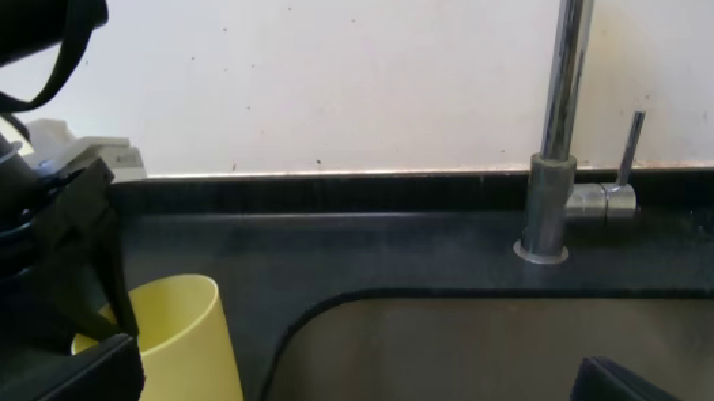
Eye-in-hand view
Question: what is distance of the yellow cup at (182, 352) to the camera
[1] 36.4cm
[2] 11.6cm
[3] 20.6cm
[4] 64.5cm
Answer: 3

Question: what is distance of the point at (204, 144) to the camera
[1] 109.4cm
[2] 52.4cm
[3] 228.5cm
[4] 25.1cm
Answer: 2

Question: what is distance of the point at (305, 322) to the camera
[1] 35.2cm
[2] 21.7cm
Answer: 1

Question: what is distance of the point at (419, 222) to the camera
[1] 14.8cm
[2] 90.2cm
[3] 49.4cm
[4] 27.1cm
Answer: 3

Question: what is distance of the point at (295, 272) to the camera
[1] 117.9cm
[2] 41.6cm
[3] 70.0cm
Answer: 2

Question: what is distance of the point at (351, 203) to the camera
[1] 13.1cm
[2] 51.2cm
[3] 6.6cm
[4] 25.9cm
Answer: 2

